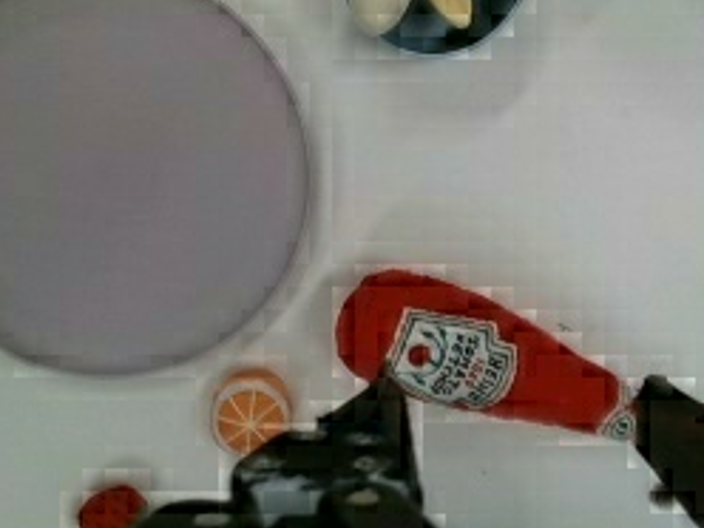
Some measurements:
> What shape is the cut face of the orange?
Round, with wedge-shaped segments
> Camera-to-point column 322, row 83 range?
approx. 548 mm
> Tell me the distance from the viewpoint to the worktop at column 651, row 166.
approx. 549 mm
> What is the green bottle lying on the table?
The bottle is red, not green, and it looks like a ketchup bottle.
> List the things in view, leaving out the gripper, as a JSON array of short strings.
["large round plate", "ketchup bottle", "orange with a cut face", "small red object", "dark bowl with pale items in it", "white table surface"]
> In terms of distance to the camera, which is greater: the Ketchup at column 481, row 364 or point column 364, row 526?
the Ketchup at column 481, row 364
